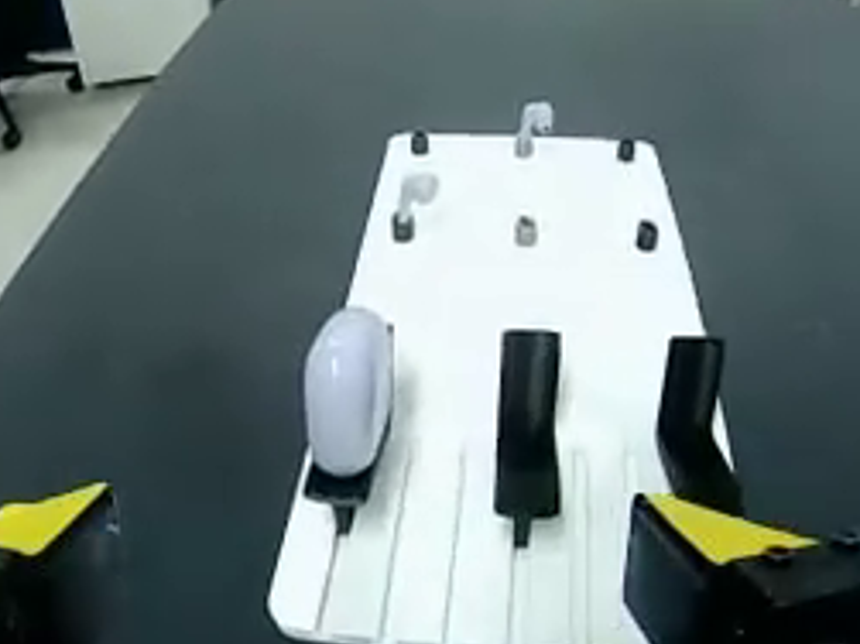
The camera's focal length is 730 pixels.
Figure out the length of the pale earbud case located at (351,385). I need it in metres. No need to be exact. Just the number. 0.06
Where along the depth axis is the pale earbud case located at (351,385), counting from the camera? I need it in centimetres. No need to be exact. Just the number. 22
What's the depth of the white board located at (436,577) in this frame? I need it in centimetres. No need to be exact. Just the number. 22
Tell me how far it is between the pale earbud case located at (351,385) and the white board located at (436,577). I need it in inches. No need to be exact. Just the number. 3
